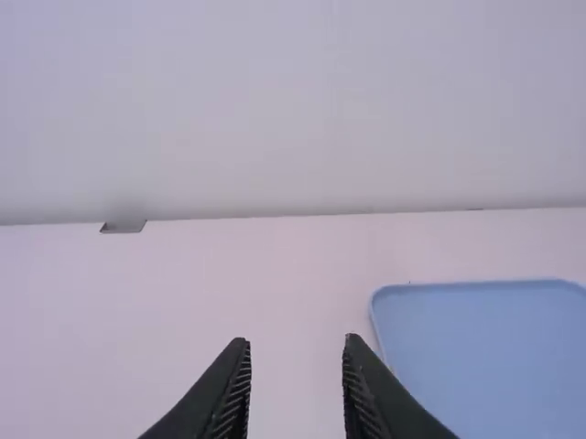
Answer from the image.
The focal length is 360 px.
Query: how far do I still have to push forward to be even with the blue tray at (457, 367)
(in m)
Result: 0.187m
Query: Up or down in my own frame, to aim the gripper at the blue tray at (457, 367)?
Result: down
